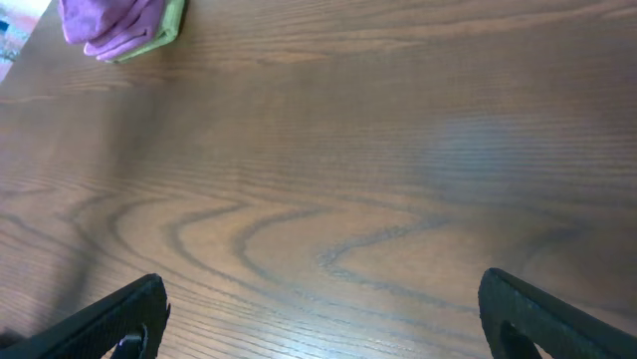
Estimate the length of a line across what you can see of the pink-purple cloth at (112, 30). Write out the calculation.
Real size ≈ 14.2 cm
Endpoints: (64, 30), (156, 30)
Size in pixels = 156 − 64 = 92 px
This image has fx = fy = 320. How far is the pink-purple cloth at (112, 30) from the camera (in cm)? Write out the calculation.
Depth = focal length × real size / size in pixels = 320 × 14.2 / 92 = 49.4 cm
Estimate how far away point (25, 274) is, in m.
0.443
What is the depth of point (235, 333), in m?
0.287
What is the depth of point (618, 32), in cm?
25.2
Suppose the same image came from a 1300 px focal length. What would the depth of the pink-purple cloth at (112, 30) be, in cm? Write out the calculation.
Depth = focal length × real size / size in pixels = 1300 × 14.2 / 92 = 200.7 cm
